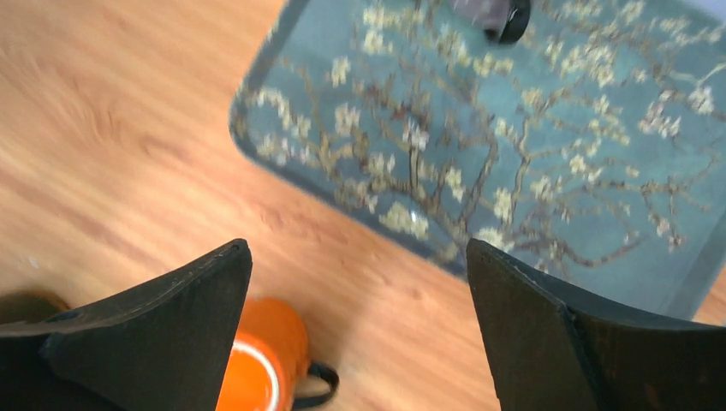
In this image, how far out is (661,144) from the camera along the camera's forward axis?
0.33 meters

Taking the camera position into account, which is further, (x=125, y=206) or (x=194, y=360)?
(x=125, y=206)

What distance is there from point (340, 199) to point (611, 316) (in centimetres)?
27.0

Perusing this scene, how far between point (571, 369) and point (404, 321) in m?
0.28

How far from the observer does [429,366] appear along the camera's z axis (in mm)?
340

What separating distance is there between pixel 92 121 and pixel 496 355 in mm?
382

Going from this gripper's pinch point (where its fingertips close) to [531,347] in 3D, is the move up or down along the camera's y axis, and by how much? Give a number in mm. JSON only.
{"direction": "down", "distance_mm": 19}

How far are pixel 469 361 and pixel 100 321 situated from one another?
335 mm

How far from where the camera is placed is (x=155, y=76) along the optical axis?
0.33 m

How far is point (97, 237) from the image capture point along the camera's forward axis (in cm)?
33.6

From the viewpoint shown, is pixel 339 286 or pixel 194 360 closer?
pixel 194 360

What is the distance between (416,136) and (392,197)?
5.9 cm

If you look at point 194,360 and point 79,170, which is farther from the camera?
point 79,170

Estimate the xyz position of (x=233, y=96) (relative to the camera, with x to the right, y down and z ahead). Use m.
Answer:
(-0.115, -0.098, 0.335)

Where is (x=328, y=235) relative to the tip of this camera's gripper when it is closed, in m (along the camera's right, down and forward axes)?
(-0.023, 0.012, 0.188)

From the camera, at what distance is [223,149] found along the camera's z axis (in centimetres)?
33.6

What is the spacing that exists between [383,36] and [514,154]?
6.25 inches

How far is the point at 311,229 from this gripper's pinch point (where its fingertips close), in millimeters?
192

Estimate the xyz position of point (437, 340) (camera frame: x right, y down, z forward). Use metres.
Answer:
(0.072, 0.127, 0.340)

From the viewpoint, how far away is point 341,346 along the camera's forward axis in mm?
339

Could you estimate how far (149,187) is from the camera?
1.101 ft

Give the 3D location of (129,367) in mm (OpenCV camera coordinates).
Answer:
(-46, 33, 73)

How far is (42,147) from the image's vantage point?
33.4 cm

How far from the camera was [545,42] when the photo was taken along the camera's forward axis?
1.083ft

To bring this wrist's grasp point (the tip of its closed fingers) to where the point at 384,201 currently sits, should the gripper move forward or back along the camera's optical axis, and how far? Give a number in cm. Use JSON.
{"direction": "forward", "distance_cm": 18.3}
